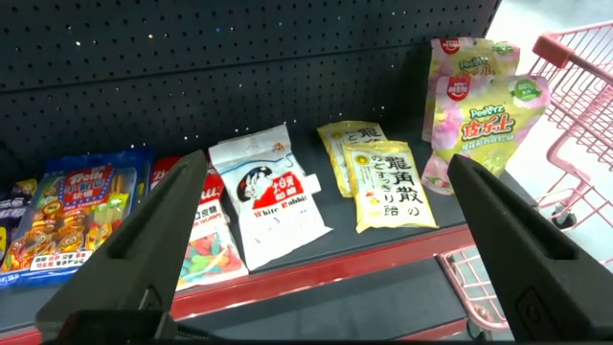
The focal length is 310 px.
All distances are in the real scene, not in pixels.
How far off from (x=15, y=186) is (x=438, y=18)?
77.4cm

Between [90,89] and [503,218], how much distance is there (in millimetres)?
569

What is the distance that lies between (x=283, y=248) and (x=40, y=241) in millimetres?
340

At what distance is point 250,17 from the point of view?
0.47 metres

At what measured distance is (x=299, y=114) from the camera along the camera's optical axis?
0.62 m

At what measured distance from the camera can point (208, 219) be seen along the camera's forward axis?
0.46 m

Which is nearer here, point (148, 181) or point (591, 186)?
point (148, 181)

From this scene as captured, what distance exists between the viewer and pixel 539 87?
464 mm

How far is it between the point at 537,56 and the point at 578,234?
97.2cm

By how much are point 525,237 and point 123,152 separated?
609mm

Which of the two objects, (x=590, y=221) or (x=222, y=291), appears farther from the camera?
(x=590, y=221)

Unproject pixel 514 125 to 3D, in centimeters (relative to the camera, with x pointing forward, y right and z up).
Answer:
(47.9, 31.8, 8.2)

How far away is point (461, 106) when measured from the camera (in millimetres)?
468

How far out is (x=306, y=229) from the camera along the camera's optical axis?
0.48 meters

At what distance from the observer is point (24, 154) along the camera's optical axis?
52.4cm

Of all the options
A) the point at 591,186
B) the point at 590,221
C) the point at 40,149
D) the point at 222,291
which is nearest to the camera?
the point at 222,291

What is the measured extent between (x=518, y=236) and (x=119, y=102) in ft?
1.87

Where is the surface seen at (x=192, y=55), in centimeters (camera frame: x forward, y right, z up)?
(48.6, -17.6, 19.2)

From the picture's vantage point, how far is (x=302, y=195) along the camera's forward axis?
0.50 meters

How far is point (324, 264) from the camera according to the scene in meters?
0.47

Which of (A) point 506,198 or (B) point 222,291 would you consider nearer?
(A) point 506,198

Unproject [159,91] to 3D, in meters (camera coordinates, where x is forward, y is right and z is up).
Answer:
(0.512, -0.240, 0.142)

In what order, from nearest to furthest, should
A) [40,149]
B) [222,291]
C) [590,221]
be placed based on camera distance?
[222,291], [40,149], [590,221]
